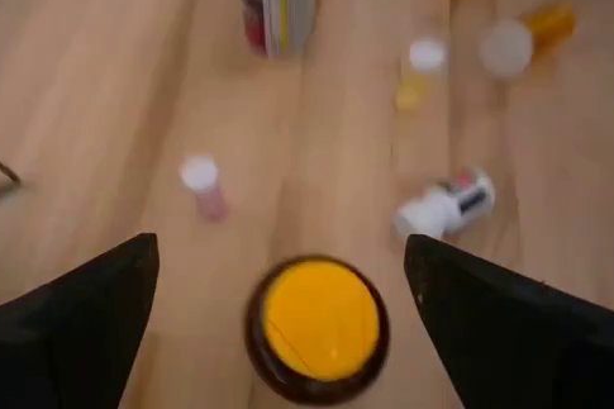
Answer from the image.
Query: If this image were mirrored left-to-right, would the yellow lid then be to the right or left of the white cap at x=505, y=48?
A) right B) left
Result: A) right
Query: After mirroring the image left-to-right, would the yellow lid sit to the right or left of the white cap at x=505, y=48?
A) right B) left
Result: A) right
Query: If this image were a map with north pointing up, which of the white cap at x=505, y=48 or the yellow lid would lie further north?
A) the white cap B) the yellow lid
Result: A) the white cap
Query: Suppose the yellow lid were placed in the white cap at x=505, y=48's spot. Would it appear larger in the camera image than it does now?
A) no B) yes
Result: A) no
